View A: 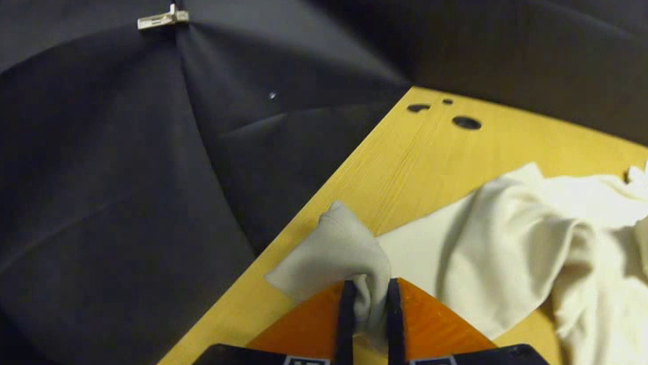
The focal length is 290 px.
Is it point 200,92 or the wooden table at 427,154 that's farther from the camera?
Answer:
Point 200,92 is further.
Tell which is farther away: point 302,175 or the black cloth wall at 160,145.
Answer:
Point 302,175 is further.
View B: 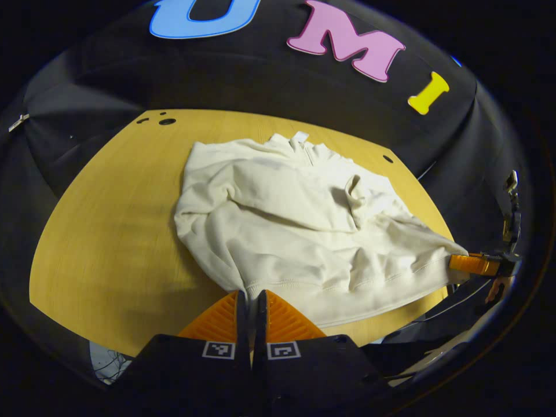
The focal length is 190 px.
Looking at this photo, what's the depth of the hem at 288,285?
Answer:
Depth: 17.3 cm.
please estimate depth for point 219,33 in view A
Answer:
Maybe 46.8 cm.
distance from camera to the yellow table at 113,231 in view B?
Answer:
Roughly 20.0 cm from the viewpoint.
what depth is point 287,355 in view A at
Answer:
I'd estimate 7.6 cm.
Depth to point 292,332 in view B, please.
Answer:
8.2 cm from the camera.
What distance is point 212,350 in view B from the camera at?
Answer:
Approximately 5.6 cm.
